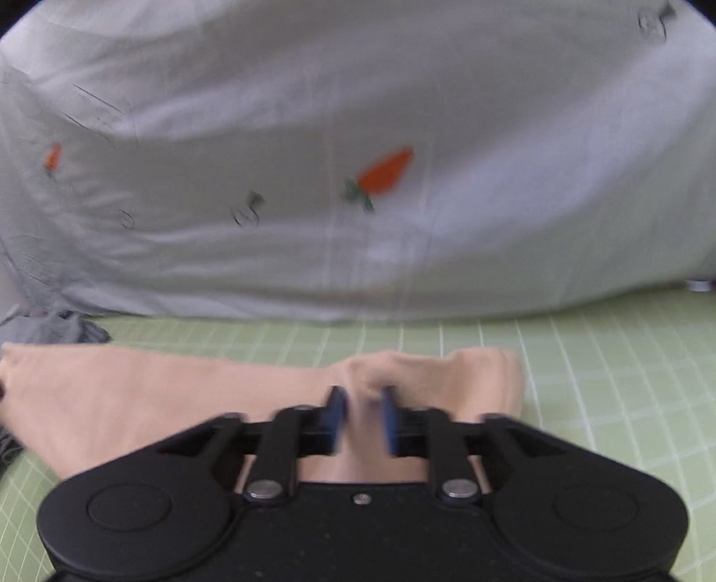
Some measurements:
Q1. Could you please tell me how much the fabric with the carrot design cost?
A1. Sorry, I can't tell.

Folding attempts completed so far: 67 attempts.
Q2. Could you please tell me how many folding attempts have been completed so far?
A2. So far, 67 attempts have been completed.

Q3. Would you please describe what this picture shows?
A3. A black gripper is in front of a beige piece of fabric on a green surface with pale grid lines, with a greyish cloth decorated with carrots behind it.

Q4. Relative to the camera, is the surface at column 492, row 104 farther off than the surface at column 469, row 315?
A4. No.

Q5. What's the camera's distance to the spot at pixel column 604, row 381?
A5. Approximately 22.4 cm.

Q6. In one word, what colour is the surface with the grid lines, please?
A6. Green

